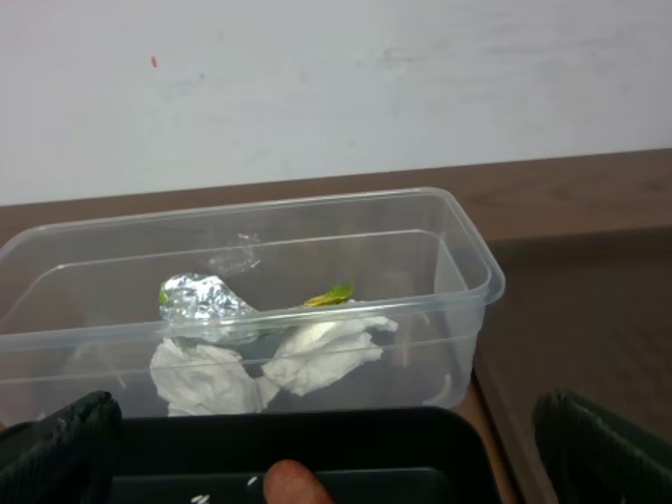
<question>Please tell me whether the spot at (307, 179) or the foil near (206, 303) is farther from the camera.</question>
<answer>the spot at (307, 179)</answer>
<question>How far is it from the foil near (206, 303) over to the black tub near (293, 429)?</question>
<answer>137 mm</answer>
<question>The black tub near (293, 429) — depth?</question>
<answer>245 mm</answer>
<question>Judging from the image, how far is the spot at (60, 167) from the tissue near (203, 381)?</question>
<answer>486 mm</answer>
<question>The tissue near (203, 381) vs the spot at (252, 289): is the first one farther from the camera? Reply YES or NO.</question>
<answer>NO</answer>
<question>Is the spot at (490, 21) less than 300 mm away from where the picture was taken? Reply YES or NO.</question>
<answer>NO</answer>
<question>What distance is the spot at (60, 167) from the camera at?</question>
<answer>600 mm</answer>
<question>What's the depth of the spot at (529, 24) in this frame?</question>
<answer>528 mm</answer>
